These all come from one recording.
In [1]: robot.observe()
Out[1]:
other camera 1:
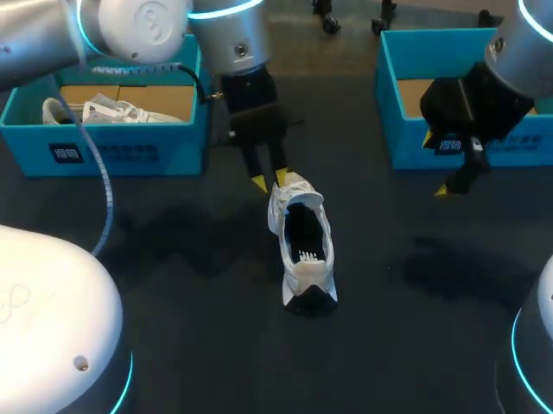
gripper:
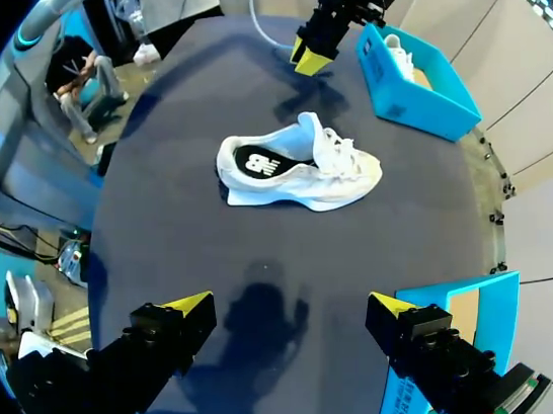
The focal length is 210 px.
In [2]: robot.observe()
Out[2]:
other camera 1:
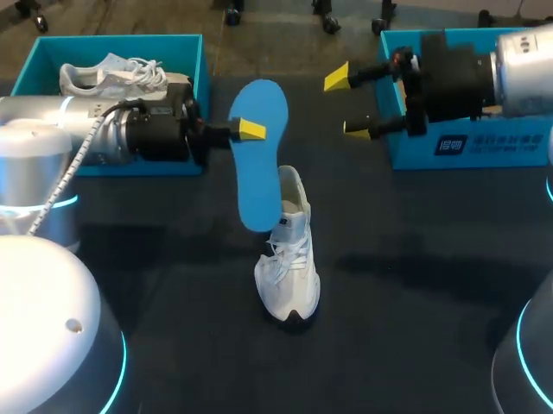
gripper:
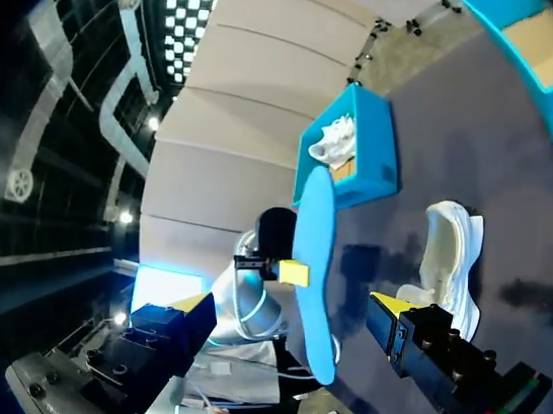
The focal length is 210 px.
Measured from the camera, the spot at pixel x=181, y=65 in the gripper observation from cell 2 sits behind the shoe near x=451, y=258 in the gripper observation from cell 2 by 381.1 cm.
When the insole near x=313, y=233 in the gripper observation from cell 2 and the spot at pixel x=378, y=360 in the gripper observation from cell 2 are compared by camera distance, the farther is the spot at pixel x=378, y=360 in the gripper observation from cell 2.
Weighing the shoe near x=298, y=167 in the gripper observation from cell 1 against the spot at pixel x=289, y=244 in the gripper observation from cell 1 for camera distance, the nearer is the shoe near x=298, y=167 in the gripper observation from cell 1.
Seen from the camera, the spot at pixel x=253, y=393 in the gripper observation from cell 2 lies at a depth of 78.9 cm.
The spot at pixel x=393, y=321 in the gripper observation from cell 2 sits 7.8 cm from the camera.
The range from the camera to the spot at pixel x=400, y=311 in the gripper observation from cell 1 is 7.1 cm.
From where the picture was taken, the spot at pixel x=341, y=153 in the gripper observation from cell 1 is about 31.6 cm away.
